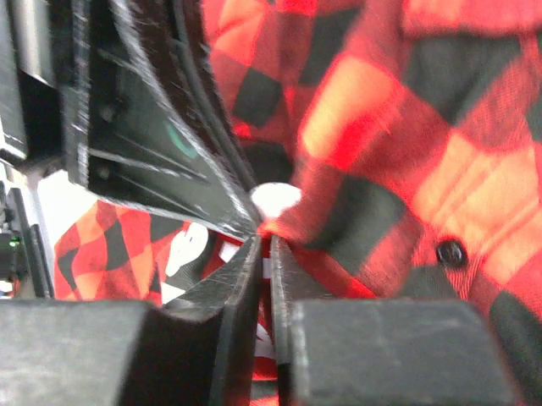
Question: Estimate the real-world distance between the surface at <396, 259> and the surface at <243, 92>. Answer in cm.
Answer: Approximately 14.1 centimetres.

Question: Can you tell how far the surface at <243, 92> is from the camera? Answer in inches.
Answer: Approximately 8.3 inches.

